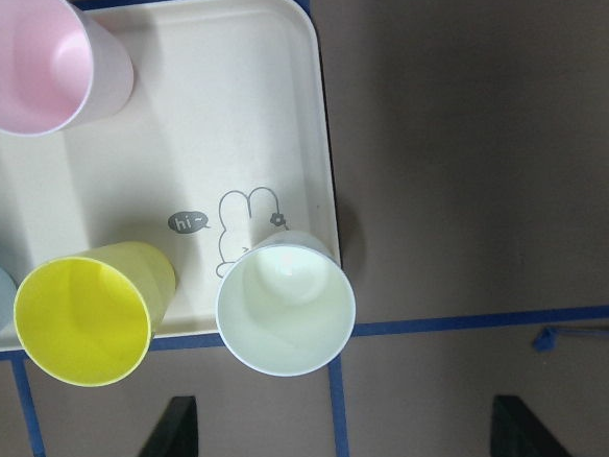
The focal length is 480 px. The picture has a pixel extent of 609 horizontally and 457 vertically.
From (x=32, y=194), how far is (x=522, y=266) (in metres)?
0.347

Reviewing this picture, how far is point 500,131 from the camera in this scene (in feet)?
1.055

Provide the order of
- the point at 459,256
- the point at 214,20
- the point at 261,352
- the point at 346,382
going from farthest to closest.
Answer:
1. the point at 346,382
2. the point at 459,256
3. the point at 214,20
4. the point at 261,352

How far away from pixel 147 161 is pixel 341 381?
0.213m

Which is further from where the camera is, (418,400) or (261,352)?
(418,400)

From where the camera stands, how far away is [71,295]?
1.004 ft

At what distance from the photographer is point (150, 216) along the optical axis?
0.340 meters

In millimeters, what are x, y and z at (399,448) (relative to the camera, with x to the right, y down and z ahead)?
(75, 172, 375)

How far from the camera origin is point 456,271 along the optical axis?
34.3 centimetres

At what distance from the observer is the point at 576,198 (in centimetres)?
32.9

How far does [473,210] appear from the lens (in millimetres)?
333

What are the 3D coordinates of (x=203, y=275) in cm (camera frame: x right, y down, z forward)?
(-7.2, 3.4, 34.8)

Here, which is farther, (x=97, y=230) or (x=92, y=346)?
(x=97, y=230)

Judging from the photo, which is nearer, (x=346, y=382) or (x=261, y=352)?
(x=261, y=352)

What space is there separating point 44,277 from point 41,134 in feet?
0.264

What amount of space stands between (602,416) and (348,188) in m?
0.263

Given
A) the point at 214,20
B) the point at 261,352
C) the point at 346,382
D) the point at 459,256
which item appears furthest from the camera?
the point at 346,382

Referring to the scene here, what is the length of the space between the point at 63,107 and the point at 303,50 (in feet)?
0.515

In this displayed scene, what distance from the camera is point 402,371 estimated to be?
1.186 feet

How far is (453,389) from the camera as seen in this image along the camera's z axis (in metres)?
0.363

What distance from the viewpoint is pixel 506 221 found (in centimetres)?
33.4

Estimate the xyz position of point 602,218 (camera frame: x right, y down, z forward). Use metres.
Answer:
(0.206, -0.007, 0.331)

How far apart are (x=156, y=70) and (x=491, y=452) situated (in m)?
0.288
